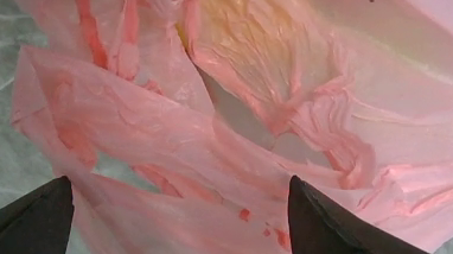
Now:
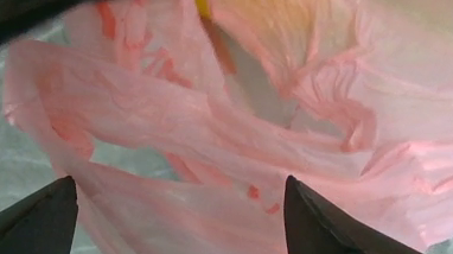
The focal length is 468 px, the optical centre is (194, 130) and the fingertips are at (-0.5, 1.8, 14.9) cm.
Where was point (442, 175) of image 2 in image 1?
[419, 196]
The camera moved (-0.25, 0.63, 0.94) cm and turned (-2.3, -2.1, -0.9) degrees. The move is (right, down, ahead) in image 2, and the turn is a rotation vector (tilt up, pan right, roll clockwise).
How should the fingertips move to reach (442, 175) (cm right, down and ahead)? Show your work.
Match in image 1: (419, 196)
Lens distortion: too large to triangulate
Depth by eye ≈ 23.1 cm
Right of the camera ≈ 12.4 cm
Down from the camera ≈ 2.2 cm
From the fingertips = (right, down, depth) − fingertips = (12.4, 2.2, 23.1) − (-0.5, 1.8, 14.9) = (12.9, 0.4, 8.2) cm
If I closed now, would that point be between the fingertips? no
